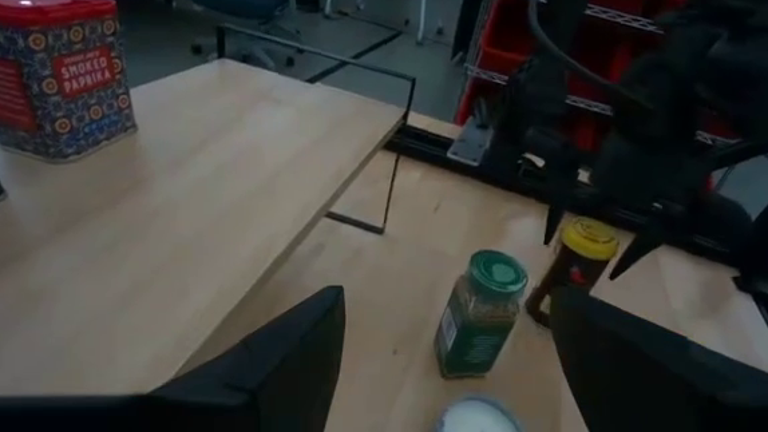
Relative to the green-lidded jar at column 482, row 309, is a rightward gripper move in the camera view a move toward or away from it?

toward

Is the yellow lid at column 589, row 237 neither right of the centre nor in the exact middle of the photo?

no

